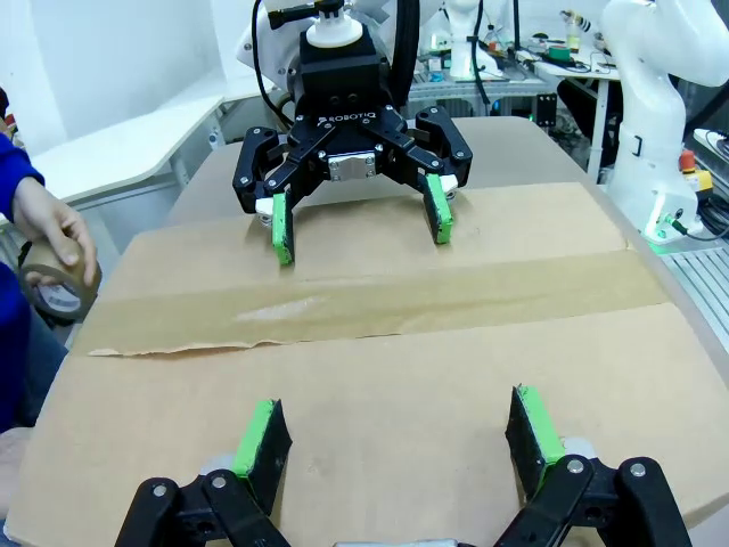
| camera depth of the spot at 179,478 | 5.2 in. |
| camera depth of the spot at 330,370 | 7.0 in. |
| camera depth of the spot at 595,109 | 61.6 in. |
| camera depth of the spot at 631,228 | 15.8 in. |
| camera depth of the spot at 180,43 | 81.4 in. |
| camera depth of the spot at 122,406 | 6.5 in. |
